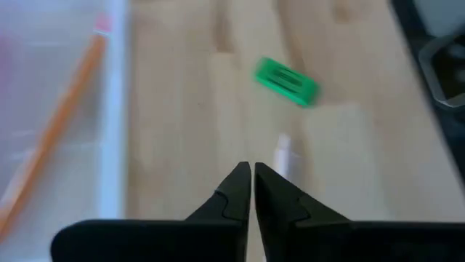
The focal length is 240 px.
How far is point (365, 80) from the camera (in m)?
0.16
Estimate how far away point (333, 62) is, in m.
0.17
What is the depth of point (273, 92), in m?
0.17
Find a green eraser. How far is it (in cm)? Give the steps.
Location: (285, 81)
Edges: (256, 67), (316, 97)
Size in the image = sqrt((316 - 256)**2 + (97 - 67)**2) = 67 px
True size ~ 4.7 cm
Distance from the camera = focal length * true size / size in the image = 240 * 4.7 / 67 = 16.8 cm
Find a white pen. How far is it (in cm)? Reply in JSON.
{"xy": [282, 154], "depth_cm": 15.5}
